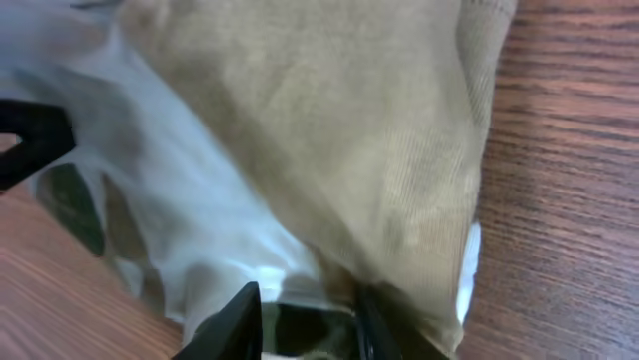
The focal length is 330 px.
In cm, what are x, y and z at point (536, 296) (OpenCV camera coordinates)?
(6.1, 3.3, 8.9)

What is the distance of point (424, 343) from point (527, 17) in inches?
2.95

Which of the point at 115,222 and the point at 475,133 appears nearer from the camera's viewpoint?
the point at 475,133

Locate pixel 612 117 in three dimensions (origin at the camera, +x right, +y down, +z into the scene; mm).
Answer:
(67, -14, 72)

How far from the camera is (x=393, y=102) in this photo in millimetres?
85

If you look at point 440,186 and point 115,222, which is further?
point 115,222

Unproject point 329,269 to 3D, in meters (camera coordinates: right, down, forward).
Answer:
(0.004, 0.029, 0.103)

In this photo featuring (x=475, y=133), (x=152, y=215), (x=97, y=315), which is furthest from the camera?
(x=97, y=315)

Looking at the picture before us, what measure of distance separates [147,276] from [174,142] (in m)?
0.06

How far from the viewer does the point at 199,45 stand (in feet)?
0.32

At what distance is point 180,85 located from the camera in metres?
0.10

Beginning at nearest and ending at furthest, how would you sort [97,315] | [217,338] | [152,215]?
[217,338] < [152,215] < [97,315]

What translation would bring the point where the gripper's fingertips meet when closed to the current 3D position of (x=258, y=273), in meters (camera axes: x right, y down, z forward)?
(-0.020, -0.002, 0.019)

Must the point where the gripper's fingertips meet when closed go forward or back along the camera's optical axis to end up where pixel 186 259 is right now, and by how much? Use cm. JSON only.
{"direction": "forward", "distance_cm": 3.2}

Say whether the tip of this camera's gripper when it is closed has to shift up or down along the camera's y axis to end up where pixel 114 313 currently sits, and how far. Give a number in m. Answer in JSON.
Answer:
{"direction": "down", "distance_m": 0.050}

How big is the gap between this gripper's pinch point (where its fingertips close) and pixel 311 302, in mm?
15

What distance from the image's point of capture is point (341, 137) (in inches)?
3.64

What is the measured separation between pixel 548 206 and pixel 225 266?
104 millimetres

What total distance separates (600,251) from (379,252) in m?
0.06

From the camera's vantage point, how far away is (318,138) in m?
0.10

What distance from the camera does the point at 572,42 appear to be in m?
0.07

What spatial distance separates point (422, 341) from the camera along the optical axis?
0.199 feet

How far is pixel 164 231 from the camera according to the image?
0.414 ft

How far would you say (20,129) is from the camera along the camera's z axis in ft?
0.34

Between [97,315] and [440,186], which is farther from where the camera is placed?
[97,315]
